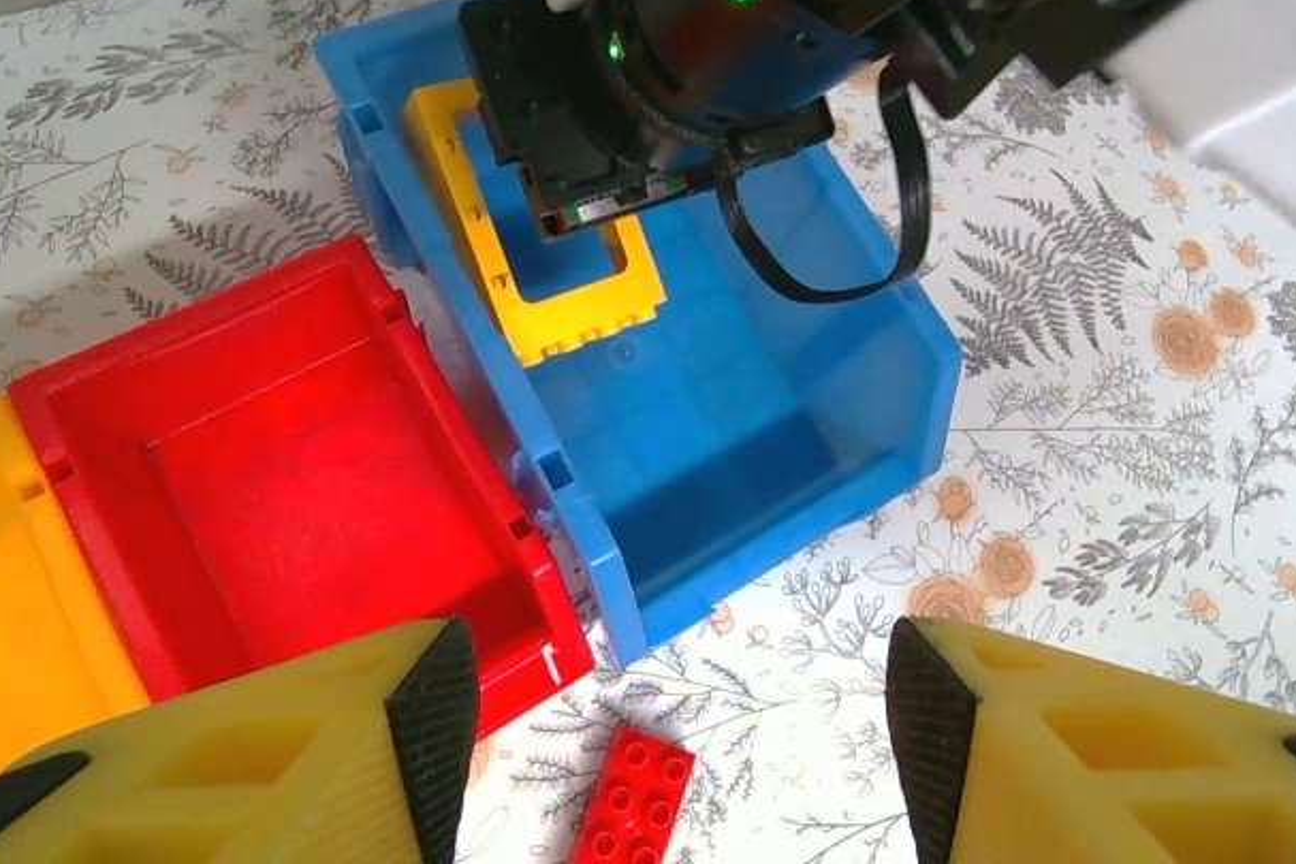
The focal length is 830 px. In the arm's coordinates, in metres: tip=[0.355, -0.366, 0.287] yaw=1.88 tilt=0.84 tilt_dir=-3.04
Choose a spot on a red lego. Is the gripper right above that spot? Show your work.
Red lego: at (633, 801)
Where the gripper would land: (546, 670)
Offset right in the image ≈ 0.036 m
Offset up in the image ≈ -0.046 m
Image right, in the arm's axes = (cos(yaw), sin(yaw)) = (cos(1.88), sin(1.88)) = (-0.304, 0.953)
Image up, in the arm's axes = (-sin(yaw), cos(yaw)) = (-0.953, -0.304)
Move = offset right × image right + offset up × image up = 0.036 × (-0.304, 0.953) + (-0.046) × (-0.953, -0.304) = (0.033, 0.048) m
Goal = tip + move = (0.355, -0.366) + (0.033, 0.048) = (0.388, -0.318) m
Distance to move = √(0.033² + 0.048²) = 0.058 m
Lined up (within 0.02 m)? 0.058 ≥ 0.02, so no
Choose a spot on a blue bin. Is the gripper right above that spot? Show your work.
Blue bin: at (874, 417)
Where the gripper would land: (546, 670)
Offset right in the image ≈ 0.130 m
Offset up in the image ≈ 0.097 m
Image right, in the arm's axes = (cos(yaw), sin(yaw)) = (cos(1.88), sin(1.88)) = (-0.304, 0.953)
Image up, in the arm's axes = (-sin(yaw), cos(yaw)) = (-0.953, -0.304)
Move = offset right × image right + offset up × image up = 0.130 × (-0.304, 0.953) + 0.097 × (-0.953, -0.304) = (-0.132, 0.094) m
Goal = tip + move = (0.355, -0.366) + (-0.132, 0.094) = (0.223, -0.272) m
Distance to move = √((-0.132)² + 0.094²) = 0.162 m
Lined up (within 0.02 m)? 0.162 ≥ 0.02, so no
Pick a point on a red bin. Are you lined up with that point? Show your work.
Red bin: at (297, 481)
Where the gripper would land: (546, 670)
Offset right in the image ≈ -0.102 m
Offset up in the image ≈ 0.075 m
Image right, in the arm's axes = (cos(yaw), sin(yaw)) = (cos(1.88), sin(1.88)) = (-0.304, 0.953)
Image up, in the arm's axes = (-sin(yaw), cos(yaw)) = (-0.953, -0.304)
Move = offset right × image right + offset up × image up = -0.102 × (-0.304, 0.953) + 0.075 × (-0.953, -0.304) = (-0.040, -0.120) m
Goal = tip + move = (0.355, -0.366) + (-0.040, -0.120) = (0.315, -0.486) m
Distance to move = √((-0.040)² + (-0.120)²) = 0.126 m
Lined up (within 0.02 m)? 0.126 ≥ 0.02, so no
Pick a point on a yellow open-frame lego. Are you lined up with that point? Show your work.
Yellow open-frame lego: at (536, 257)
Where the gripper would land: (546, 670)
Offset right in the image ≈ -0.010 m
Offset up in the image ≈ 0.180 m
Image right, in the arm's axes = (cos(yaw), sin(yaw)) = (cos(1.88), sin(1.88)) = (-0.304, 0.953)
Image up, in the arm's axes = (-sin(yaw), cos(yaw)) = (-0.953, -0.304)
Move = offset right × image right + offset up × image up = -0.010 × (-0.304, 0.953) + 0.180 × (-0.953, -0.304) = (-0.169, -0.064) m
Goal = tip + move = (0.355, -0.366) + (-0.169, -0.064) = (0.186, -0.430) m
Distance to move = √((-0.169)² + (-0.064)²) = 0.181 m
Lined up (within 0.02 m)? 0.181 ≥ 0.02, so no
